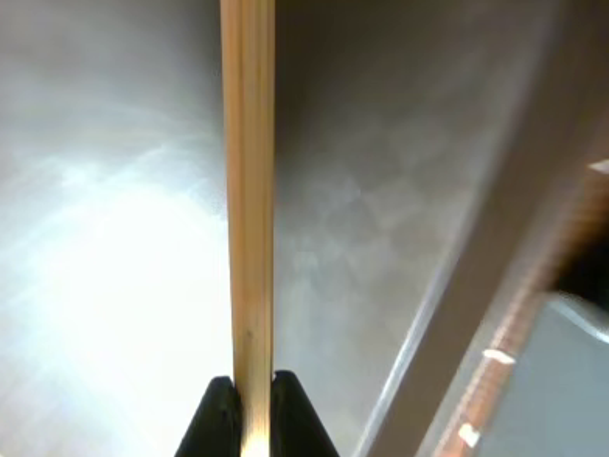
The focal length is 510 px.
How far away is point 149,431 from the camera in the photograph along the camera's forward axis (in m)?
0.170

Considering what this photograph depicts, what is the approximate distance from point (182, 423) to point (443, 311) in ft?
0.311

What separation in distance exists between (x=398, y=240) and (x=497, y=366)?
6.1cm

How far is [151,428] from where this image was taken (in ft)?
0.555

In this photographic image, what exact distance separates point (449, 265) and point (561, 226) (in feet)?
0.110

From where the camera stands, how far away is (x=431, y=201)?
0.147 metres

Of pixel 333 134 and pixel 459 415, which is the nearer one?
pixel 333 134

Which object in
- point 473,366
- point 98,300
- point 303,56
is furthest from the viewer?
point 473,366

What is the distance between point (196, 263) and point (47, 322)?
5.2 cm

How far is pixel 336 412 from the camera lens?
175 millimetres

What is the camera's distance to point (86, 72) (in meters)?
0.122

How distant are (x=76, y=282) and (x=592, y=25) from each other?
0.154 meters

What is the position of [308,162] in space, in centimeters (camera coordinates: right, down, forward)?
(0.1, -1.8, 13.7)

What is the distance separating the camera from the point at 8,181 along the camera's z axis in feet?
0.430

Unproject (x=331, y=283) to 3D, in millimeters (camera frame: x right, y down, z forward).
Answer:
(8, 17, 153)

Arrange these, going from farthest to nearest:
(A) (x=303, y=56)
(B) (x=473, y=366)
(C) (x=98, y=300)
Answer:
1. (B) (x=473, y=366)
2. (C) (x=98, y=300)
3. (A) (x=303, y=56)

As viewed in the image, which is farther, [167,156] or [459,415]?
[459,415]

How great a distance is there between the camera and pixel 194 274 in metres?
0.148

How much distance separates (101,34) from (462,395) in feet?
0.519

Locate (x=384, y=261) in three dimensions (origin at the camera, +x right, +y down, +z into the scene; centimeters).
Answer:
(2.3, 1.0, 15.3)

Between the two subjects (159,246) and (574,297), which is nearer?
(159,246)

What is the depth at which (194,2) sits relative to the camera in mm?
119

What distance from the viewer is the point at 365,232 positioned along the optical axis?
5.81 inches
